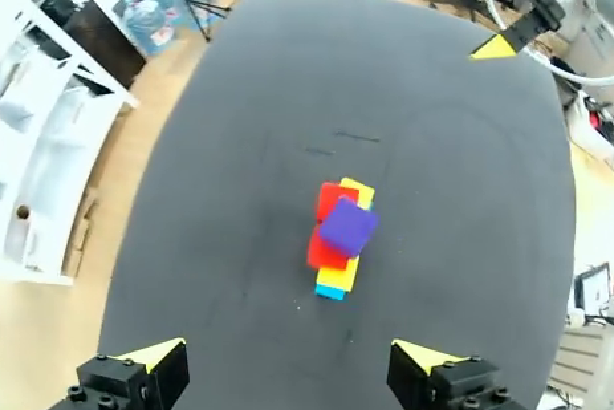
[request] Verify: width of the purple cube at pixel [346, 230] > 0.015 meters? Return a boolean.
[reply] true
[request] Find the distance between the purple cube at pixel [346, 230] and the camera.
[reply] 189 millimeters
